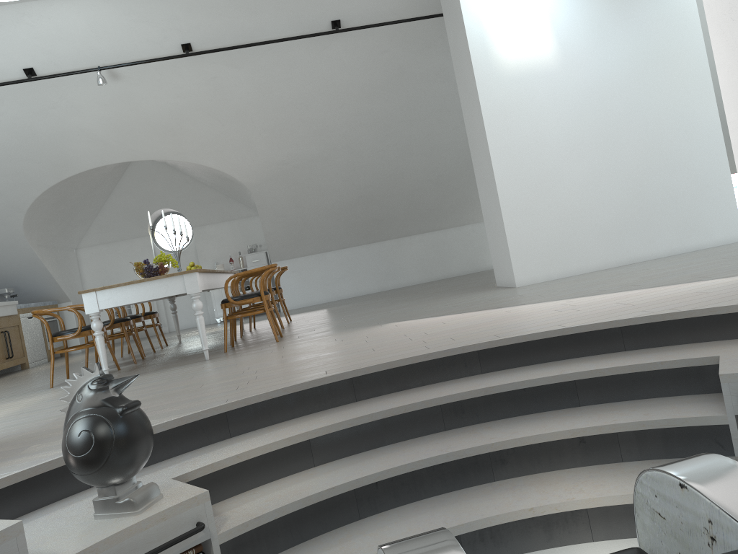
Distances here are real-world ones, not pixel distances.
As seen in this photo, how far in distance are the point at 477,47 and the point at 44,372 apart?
6494mm

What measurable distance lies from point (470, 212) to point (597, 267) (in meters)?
4.93

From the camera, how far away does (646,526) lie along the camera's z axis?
1577mm

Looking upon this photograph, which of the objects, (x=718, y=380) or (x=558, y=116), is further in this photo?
(x=558, y=116)

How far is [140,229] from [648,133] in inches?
351

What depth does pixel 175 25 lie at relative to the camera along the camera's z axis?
25.3 feet

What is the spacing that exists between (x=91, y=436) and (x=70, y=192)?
341 inches

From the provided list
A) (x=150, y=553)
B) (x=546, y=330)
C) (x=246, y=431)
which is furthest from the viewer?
(x=546, y=330)

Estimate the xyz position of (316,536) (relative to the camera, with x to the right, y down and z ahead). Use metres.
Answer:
(-0.22, 1.16, 2.67)

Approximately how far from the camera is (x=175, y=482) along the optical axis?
2.63 metres

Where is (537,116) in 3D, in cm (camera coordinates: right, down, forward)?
(182, -153, 691)

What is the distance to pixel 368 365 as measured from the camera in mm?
3565

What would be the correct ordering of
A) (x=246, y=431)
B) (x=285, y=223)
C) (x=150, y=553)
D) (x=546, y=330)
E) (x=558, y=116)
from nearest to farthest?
(x=150, y=553), (x=246, y=431), (x=546, y=330), (x=558, y=116), (x=285, y=223)

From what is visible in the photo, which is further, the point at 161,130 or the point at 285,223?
the point at 285,223

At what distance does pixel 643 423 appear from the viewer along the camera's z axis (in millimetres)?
2787

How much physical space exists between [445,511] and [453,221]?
9.43 m

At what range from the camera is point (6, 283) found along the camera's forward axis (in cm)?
1056

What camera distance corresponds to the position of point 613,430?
2.82 metres

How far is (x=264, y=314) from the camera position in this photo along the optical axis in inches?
462

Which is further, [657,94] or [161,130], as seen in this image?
[161,130]

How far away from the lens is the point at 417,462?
285 centimetres

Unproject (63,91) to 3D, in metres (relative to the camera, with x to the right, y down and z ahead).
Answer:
(-3.85, -2.10, 8.06)

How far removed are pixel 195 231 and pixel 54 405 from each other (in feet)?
25.9
